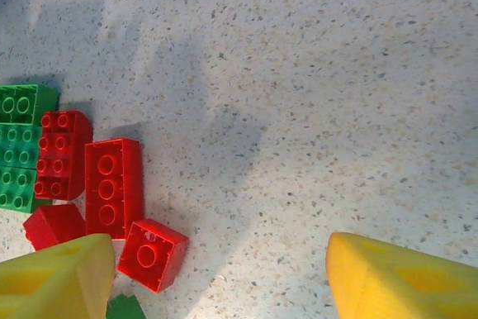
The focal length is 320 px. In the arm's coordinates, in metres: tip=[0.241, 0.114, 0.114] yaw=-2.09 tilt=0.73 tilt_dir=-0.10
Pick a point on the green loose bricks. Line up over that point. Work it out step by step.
Green loose bricks: at (7, 145)
Spot straight below the gripper: (280, 222)
Gap right in the picture ~ -0.202 m
Gap up in the picture ~ 0.054 m
Picture right, in the arm's axes = (cos(yaw), sin(yaw)) = (cos(-2.09), sin(-2.09)) = (-0.496, -0.868)
Picture up, in the arm's axes = (-sin(yaw), cos(yaw)) = (0.868, -0.496)
Move = gap right * picture right + gap up * picture up = -0.202 * (-0.496, -0.868) + 0.054 * (0.868, -0.496) = (0.147, 0.149) m
Target = tip + move = (0.241, 0.114) + (0.147, 0.149) = (0.388, 0.263) m
Distance to move = sqrt(0.147**2 + 0.149**2) = 0.209 m
Lined up before the move (within 0.02 m)? 0.209 >= 0.02, so no
